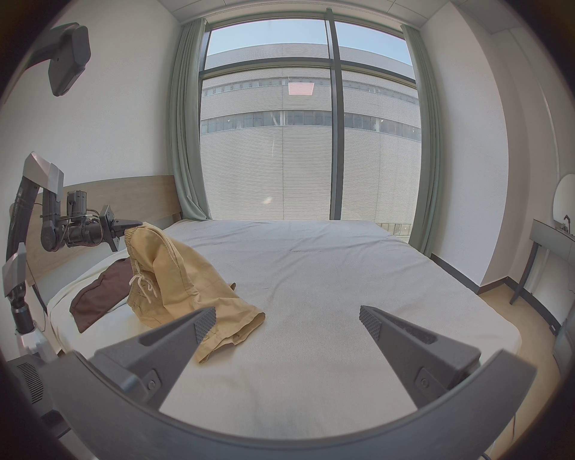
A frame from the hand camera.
Estimate how far from the lens the point at 196,156 is. Give it in metres. -> roughly 1.25 m
So how far is the point at 370,254 from the point at 239,324? Give it in metres. -> roughly 0.70 m
Say the depth of the point at 410,198. Give it in metres. -> roughly 1.36 m
Estimate the real-world distance between the point at 426,261 and the point at 257,102. Give it in metres. -> roughly 1.86 m
What is the distance between the camera and the point at 257,102? Give it in metres. -> roughly 1.25 m
Find the distance between the point at 290,123 and the camera. Give it in metres. -> roughly 1.32 m
The point at 290,123 and the point at 410,198: distance? Give it in metres. -> roughly 1.46 m
